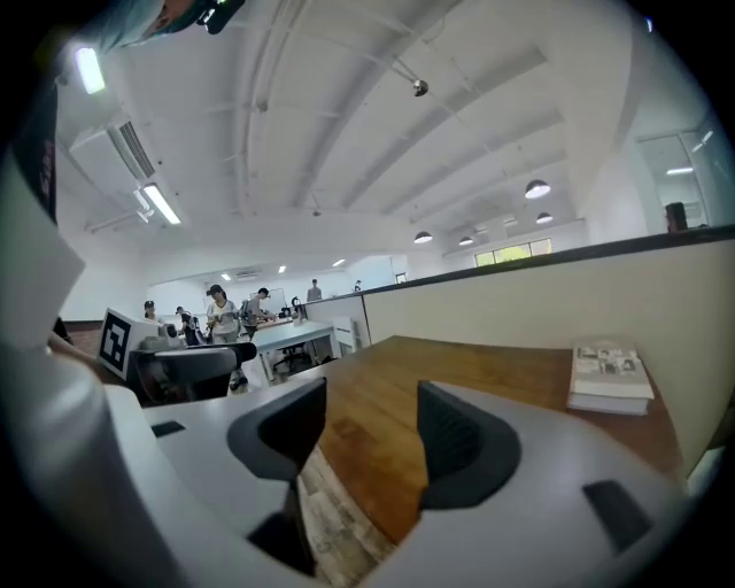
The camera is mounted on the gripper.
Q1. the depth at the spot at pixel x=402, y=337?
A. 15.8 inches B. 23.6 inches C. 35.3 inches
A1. C. 35.3 inches

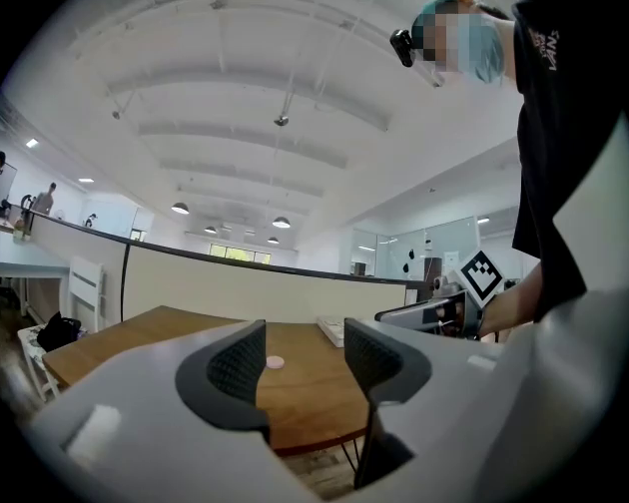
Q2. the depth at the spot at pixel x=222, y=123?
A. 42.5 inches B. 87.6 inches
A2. B. 87.6 inches

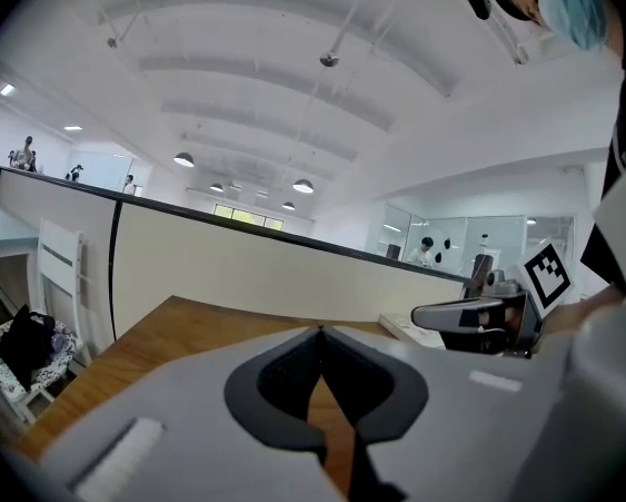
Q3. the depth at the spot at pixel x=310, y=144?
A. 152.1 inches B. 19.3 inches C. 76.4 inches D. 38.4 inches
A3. A. 152.1 inches

